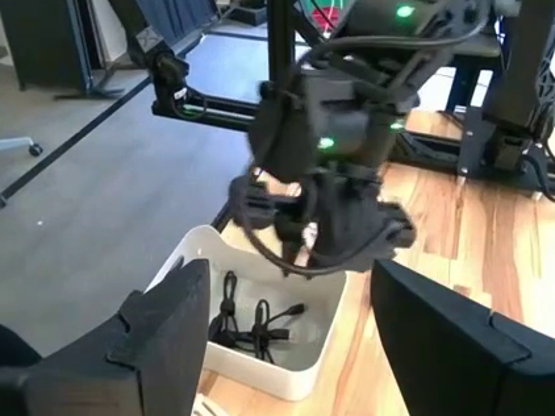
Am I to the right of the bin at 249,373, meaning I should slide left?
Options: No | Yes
Yes
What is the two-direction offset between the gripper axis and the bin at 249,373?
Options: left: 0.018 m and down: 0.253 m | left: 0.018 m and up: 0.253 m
left: 0.018 m and down: 0.253 m
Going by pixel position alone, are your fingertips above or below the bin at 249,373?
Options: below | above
above
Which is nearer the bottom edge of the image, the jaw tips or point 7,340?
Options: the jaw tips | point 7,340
point 7,340
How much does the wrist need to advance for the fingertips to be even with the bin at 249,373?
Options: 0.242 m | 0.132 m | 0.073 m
0.242 m
